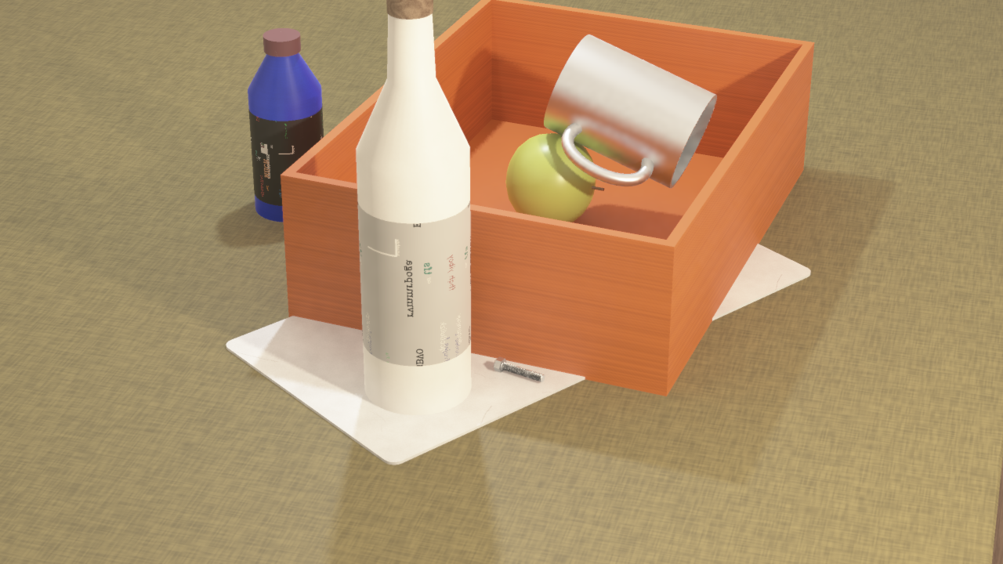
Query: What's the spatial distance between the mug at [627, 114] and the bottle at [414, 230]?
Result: ~0.30 meters.
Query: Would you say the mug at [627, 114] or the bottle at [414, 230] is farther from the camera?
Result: The mug.
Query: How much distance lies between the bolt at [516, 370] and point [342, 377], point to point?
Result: ~0.13 meters.
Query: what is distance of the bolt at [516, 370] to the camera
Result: ~1.39 meters.
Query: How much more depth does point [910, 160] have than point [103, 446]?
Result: ~0.40 meters.
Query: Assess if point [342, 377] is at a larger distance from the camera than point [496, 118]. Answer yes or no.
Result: No.
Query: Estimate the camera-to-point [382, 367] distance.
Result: ~1.33 meters.
